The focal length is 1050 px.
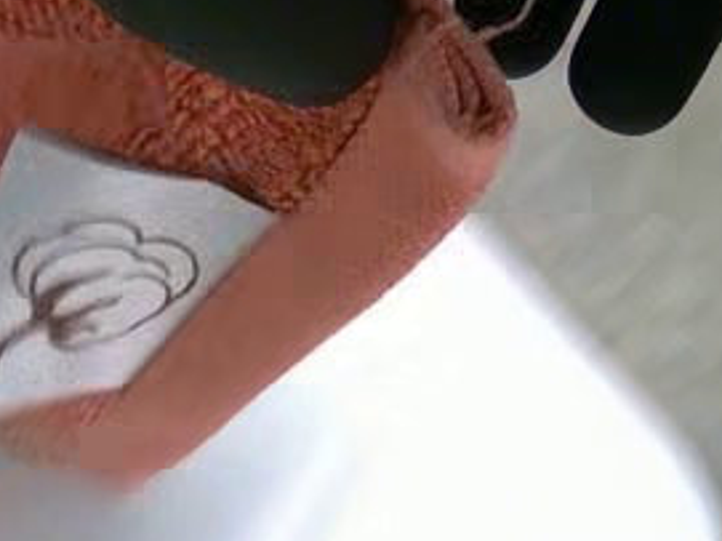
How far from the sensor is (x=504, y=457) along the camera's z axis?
0.417 meters

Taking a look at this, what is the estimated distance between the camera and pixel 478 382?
44.2cm

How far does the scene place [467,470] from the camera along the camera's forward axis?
0.388 metres

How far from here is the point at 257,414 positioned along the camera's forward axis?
31.9 centimetres

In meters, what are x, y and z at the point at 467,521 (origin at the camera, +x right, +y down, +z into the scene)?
(0.037, 0.085, 0.367)

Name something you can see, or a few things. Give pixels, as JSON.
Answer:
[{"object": "white label", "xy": [83, 281]}]

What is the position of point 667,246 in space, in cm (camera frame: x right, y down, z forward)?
(16.4, -1.3, 54.9)

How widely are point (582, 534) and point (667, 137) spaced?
21.6 cm

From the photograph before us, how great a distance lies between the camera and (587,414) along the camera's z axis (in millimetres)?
510

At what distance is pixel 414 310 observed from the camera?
0.444 m

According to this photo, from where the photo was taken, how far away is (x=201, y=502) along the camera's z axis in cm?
28.2

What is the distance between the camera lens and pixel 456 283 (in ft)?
1.627
